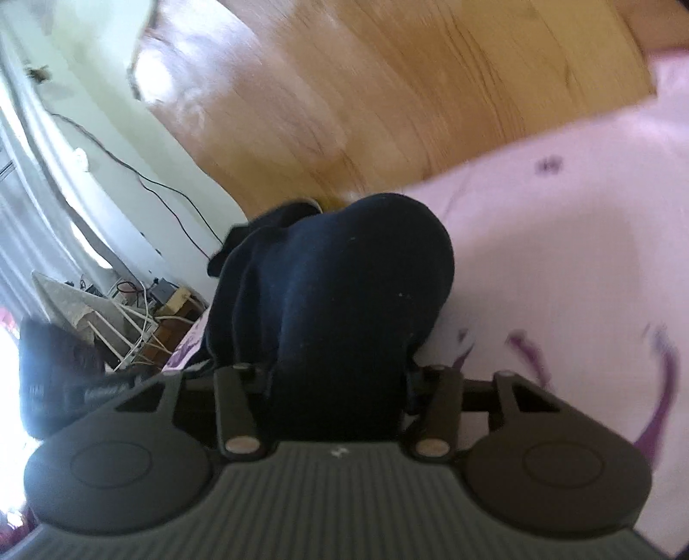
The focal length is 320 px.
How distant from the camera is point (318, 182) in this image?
1.694 ft

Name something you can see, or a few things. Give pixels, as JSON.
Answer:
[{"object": "rack", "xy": [129, 310]}]

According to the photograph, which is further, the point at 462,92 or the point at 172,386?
the point at 462,92

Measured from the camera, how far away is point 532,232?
0.694 ft

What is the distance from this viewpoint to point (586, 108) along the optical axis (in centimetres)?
23.2

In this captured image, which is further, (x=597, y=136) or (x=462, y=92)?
(x=462, y=92)

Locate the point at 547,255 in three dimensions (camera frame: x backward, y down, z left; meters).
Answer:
(-0.190, -0.028, -0.137)

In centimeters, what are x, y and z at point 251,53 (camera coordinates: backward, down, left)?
(-35.8, -36.1, 14.6)

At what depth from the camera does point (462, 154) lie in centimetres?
36.5

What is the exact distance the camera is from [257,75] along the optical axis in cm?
38.8

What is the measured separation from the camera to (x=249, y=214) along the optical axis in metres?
0.661

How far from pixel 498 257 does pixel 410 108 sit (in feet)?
0.798

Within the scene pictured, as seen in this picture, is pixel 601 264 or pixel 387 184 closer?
pixel 601 264

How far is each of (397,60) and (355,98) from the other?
8.3 centimetres

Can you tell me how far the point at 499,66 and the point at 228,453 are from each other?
1.290 feet

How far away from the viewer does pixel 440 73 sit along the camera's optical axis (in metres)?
0.293

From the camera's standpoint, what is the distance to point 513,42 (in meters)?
0.224

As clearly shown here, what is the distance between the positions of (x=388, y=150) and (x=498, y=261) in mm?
266
